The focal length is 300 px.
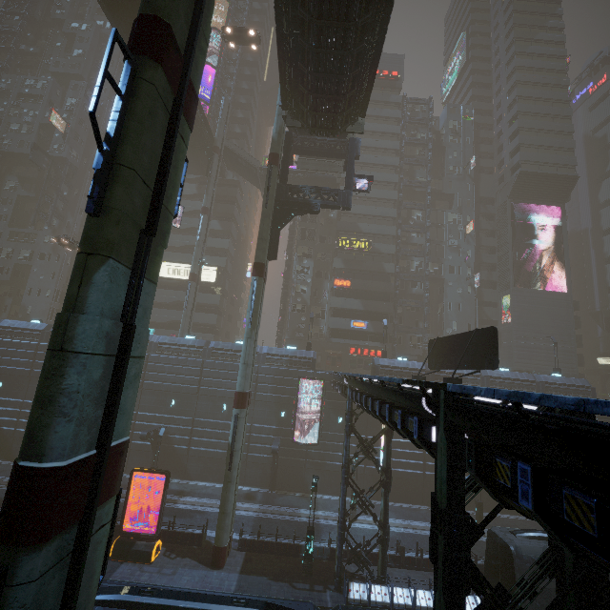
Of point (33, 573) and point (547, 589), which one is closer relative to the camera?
point (33, 573)

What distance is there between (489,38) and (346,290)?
61.0 metres

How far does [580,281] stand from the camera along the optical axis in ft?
218

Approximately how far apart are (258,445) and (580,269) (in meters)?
77.4

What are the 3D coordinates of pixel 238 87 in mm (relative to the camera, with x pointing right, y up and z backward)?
(-11694, 38448, -53844)

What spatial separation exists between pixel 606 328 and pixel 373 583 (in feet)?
235

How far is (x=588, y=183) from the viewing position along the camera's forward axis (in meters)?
67.0

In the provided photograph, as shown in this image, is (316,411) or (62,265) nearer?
(316,411)

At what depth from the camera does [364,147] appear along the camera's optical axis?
49719 mm

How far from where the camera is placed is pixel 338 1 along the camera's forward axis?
1341 cm

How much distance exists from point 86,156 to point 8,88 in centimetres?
1732

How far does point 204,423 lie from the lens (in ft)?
104

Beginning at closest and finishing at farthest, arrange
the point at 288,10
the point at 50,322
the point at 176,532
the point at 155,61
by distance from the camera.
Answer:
the point at 155,61, the point at 288,10, the point at 176,532, the point at 50,322

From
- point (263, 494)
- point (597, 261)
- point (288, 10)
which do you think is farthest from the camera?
point (597, 261)

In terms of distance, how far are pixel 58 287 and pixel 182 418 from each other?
35972 millimetres

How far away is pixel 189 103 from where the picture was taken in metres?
8.02

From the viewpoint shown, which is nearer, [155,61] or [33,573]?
[33,573]

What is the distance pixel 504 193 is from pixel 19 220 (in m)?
82.5

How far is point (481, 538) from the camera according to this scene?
2494 cm

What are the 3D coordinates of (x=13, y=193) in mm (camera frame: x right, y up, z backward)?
(-49763, 19140, -52125)

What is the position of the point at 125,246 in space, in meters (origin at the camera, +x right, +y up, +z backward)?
(-3.56, 1.16, -6.05)

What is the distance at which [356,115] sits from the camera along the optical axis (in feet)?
69.4

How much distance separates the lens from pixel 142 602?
8.84 m
